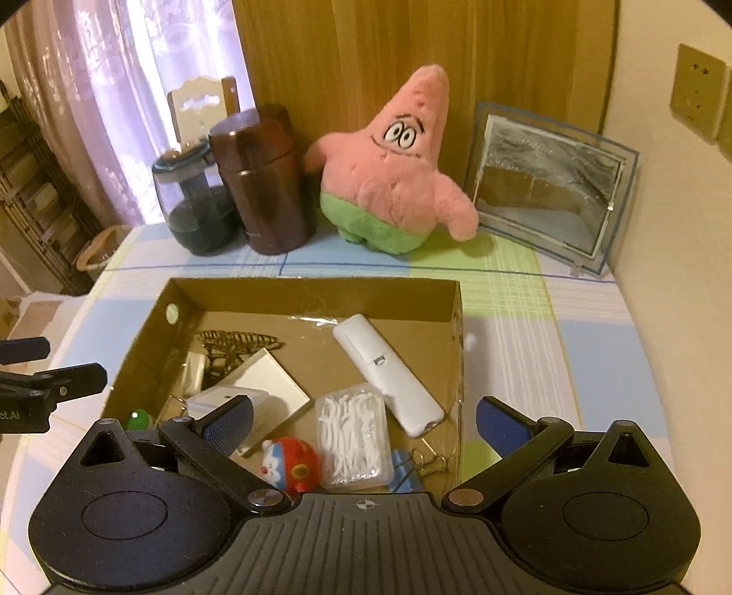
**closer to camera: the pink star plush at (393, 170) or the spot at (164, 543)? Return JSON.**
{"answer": "spot at (164, 543)"}

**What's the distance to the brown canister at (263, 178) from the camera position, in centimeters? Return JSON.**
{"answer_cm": 39.0}

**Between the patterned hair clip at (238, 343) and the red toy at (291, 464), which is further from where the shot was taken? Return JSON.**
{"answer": "patterned hair clip"}

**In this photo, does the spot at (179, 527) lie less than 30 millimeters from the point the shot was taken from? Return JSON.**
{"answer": false}

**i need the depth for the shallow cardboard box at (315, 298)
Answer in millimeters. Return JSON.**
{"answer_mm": 365}

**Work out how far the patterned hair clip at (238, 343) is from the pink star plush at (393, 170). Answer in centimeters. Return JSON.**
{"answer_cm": 26.2}

